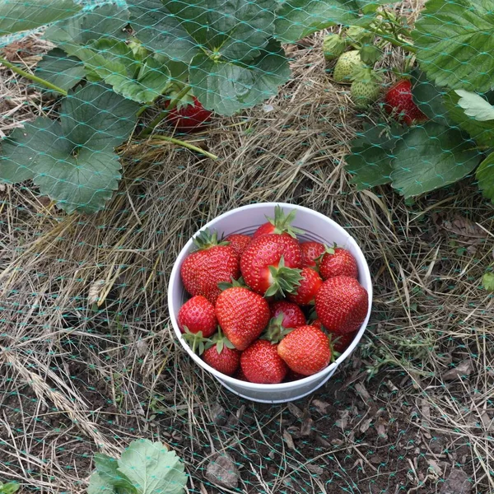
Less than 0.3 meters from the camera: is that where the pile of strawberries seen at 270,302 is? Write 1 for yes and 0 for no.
0

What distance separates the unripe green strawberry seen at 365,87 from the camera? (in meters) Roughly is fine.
0.81 meters

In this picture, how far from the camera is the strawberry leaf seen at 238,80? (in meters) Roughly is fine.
0.76 meters

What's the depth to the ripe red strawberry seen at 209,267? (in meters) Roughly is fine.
0.74 meters

